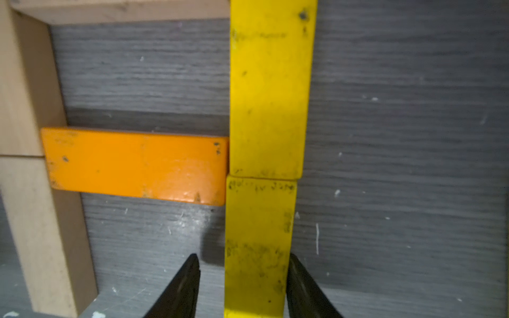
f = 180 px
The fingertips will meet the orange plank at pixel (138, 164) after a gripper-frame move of 4.9 cm left, 5.1 cm up and 0.7 cm forward.
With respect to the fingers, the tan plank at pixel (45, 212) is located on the left.
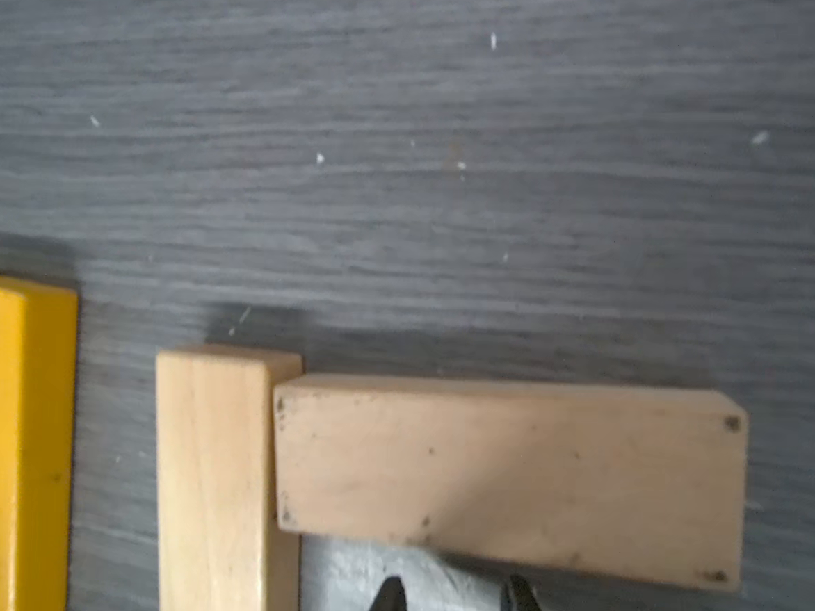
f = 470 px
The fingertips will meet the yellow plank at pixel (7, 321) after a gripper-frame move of 11.4 cm left, 3.9 cm up and 4.0 cm forward.
